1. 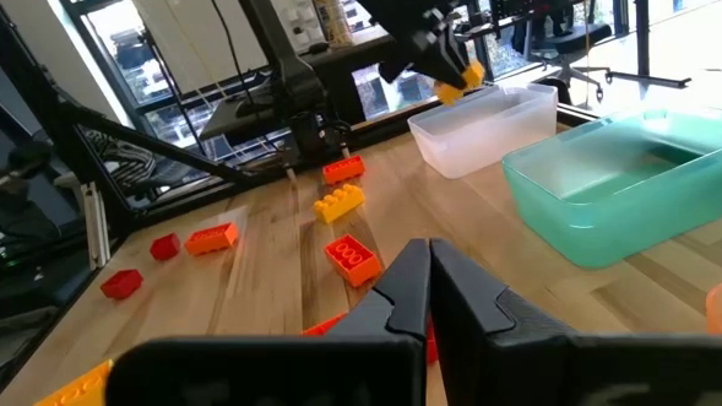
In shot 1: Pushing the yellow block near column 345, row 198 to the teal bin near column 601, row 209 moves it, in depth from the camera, closer
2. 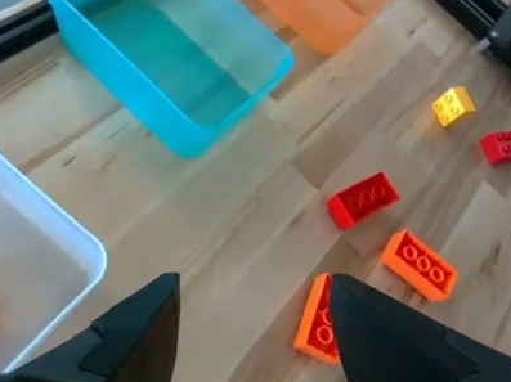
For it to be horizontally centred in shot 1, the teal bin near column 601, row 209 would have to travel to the left.
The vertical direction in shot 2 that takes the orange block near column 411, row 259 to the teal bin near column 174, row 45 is up.
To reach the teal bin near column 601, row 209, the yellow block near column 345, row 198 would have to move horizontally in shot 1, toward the right.
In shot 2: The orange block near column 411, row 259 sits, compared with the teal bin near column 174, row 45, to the right in the photo.
